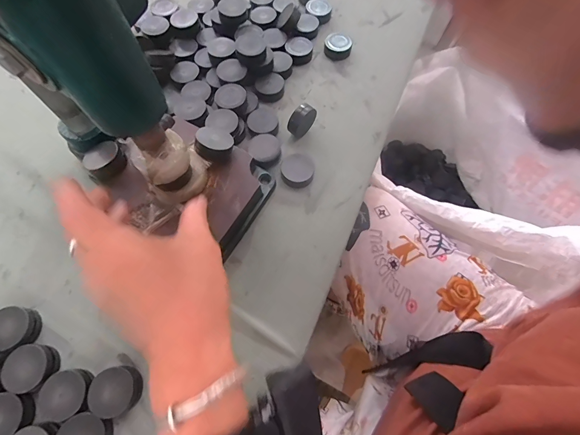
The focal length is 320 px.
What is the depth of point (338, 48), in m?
0.379
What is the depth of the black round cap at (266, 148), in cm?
32.5
